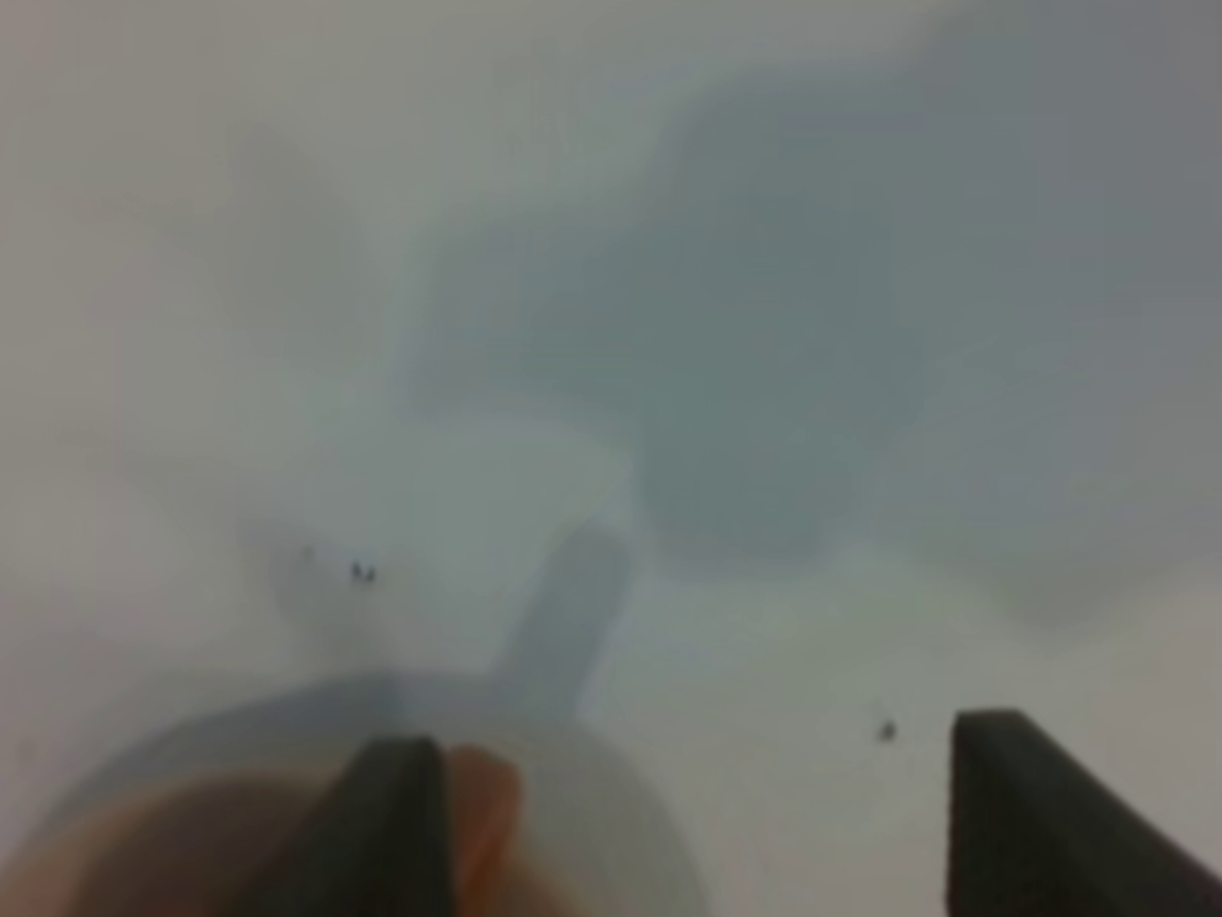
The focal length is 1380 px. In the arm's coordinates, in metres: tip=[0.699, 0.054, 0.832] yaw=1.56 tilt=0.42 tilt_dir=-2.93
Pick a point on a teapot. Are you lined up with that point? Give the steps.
Teapot: pixel (133, 893)
Where the gripper would land: (688, 660)
Error right in the image: about -0.079 m
Error up in the image: about -0.033 m
Image right, in the arm's axes = (cos(yaw), sin(yaw)) = (cos(1.56), sin(1.56)) = (0.011, 1.000)
Image up, in the arm's axes = (-sin(yaw), cos(yaw)) = (-1.000, 0.011)
Move = error right * image right + error up * image up = -0.079 * (0.011, 1.000) + (-0.033) * (-1.000, 0.011) = (0.032, -0.079) m
New position = tip + move = (0.699, 0.054) + (0.032, -0.079) = (0.731, -0.025) m
Length of the move = sqrt(0.032^2 + (-0.079)^2) = 0.085 m
Lined up (within 0.02 m)? 0.085 >= 0.02, so no
